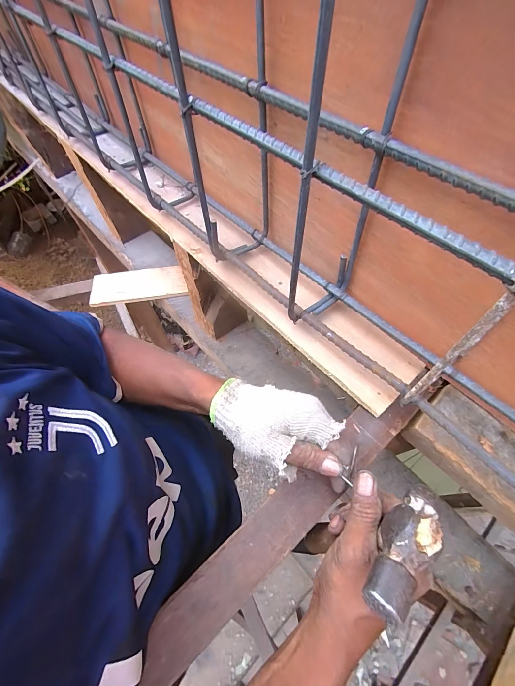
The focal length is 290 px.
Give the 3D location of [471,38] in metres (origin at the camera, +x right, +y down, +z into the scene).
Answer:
(0.136, -0.195, 0.188)

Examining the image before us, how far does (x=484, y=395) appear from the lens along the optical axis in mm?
305

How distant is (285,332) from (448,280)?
0.185m

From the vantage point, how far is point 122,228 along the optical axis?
0.834 metres

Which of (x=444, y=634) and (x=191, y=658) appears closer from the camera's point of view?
(x=191, y=658)

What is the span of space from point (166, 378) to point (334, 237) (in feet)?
0.863

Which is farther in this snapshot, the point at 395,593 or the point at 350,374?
the point at 350,374

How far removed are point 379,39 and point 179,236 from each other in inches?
13.30

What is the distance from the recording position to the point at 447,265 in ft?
0.926

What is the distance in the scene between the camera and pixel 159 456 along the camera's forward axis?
1.002 ft

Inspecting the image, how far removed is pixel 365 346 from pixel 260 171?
265mm

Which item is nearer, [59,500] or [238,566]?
[59,500]

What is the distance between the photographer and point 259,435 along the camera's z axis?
0.264 meters

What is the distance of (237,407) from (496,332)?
25.8 centimetres

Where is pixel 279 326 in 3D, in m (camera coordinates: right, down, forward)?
(0.029, -0.022, 0.390)

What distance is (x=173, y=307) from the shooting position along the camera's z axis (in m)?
0.730

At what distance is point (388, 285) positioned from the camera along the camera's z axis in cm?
34.5

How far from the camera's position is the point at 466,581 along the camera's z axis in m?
0.445

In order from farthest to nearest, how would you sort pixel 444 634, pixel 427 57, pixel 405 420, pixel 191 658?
pixel 444 634, pixel 405 420, pixel 191 658, pixel 427 57

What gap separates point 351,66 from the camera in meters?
0.243

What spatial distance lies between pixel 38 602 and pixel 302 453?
19.2 centimetres

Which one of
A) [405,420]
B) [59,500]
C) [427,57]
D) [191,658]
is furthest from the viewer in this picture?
[405,420]

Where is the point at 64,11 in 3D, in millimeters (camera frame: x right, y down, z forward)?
(-331, -570, 507)
